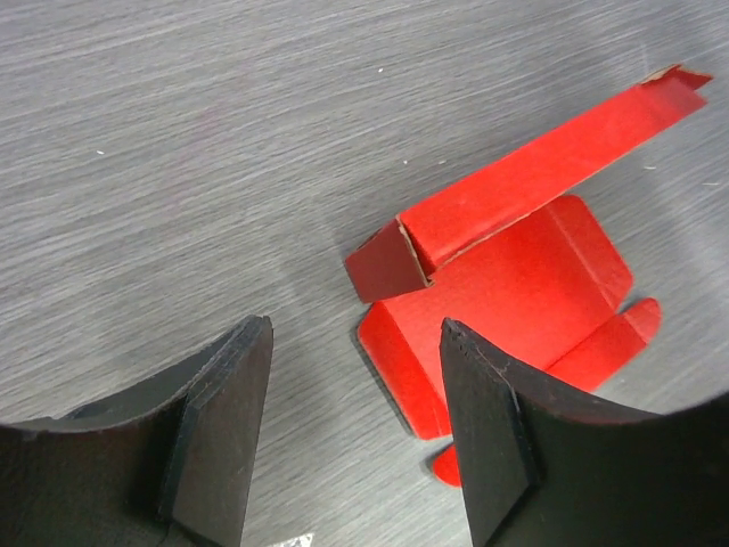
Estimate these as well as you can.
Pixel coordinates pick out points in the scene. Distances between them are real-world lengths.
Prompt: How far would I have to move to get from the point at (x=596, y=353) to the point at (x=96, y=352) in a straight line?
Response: The point at (x=96, y=352) lies at a distance from the point at (x=596, y=353) of about 249 mm.

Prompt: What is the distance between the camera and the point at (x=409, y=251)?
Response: Looking through the camera, the point at (x=409, y=251) is about 148 mm away.

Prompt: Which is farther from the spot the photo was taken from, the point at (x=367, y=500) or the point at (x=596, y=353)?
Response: Between the point at (x=596, y=353) and the point at (x=367, y=500), the one that lies farther from the camera is the point at (x=596, y=353).

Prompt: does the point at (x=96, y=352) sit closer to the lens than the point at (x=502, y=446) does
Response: No.

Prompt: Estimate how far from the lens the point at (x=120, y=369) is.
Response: The camera is separated from the point at (x=120, y=369) by 194 mm.

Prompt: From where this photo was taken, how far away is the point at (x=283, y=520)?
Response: Looking through the camera, the point at (x=283, y=520) is about 196 mm away.

